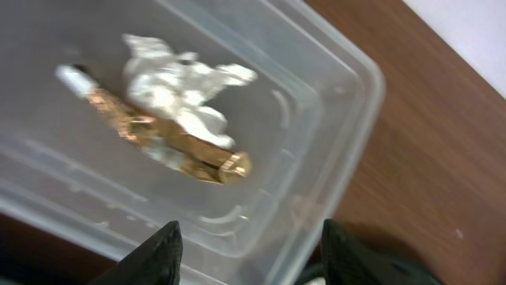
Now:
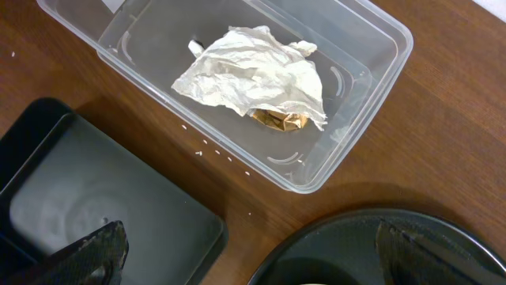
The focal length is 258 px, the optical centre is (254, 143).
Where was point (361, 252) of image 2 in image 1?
out of view
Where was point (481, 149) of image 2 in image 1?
[423, 172]
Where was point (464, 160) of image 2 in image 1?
[409, 186]
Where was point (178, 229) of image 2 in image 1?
out of view
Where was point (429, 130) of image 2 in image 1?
[378, 158]
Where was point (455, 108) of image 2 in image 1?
[401, 131]
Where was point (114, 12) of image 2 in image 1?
out of view
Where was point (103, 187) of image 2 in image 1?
out of view
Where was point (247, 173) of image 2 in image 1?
hidden
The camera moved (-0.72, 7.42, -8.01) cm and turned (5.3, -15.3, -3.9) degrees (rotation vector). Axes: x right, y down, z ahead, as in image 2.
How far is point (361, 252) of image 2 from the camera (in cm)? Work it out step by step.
In image 1: out of view, so can't triangulate
Depth by eye: about 31.1 cm
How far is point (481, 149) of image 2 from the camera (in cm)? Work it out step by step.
In image 1: (423, 172)
Lens distortion: small
Corrected for the turn = (423, 172) rotated by (-5.3, 15.3, 3.9) degrees = (547, 225)
Shift in y = 225 - 149 = 76 px
Pixels from centre = 225 - 143 = 82 px
Depth = (focal length * move down - pixels from centre * move ahead) / shift = (258 * 7.42 - 82 * (-8.01)) / 76 = (1914.36 - (-656.82)) / 76 = 2571.18 / 76 = 33.8 cm
